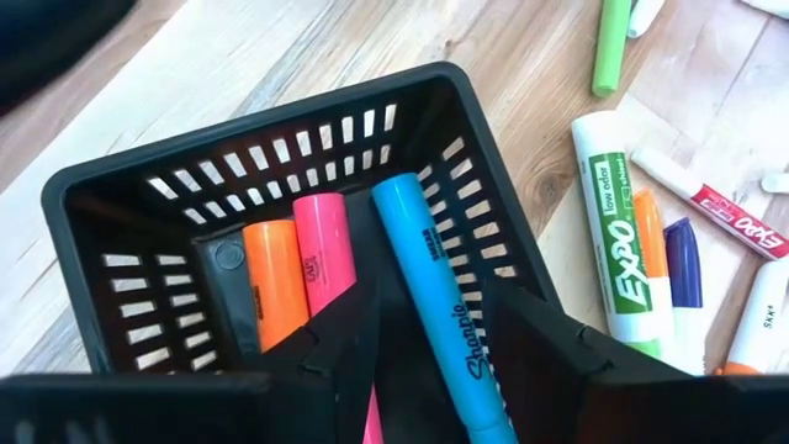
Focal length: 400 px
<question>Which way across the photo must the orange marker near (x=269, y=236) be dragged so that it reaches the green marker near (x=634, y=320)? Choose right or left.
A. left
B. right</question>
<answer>B</answer>
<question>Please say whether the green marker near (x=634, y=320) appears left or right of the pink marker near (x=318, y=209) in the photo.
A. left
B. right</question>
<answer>B</answer>
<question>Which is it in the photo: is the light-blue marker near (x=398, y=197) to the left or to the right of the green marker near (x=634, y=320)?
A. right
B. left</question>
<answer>B</answer>
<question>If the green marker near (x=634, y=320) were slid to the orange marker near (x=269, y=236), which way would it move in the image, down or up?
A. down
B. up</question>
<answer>B</answer>
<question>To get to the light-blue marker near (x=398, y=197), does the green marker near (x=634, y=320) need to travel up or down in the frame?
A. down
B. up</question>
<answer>B</answer>
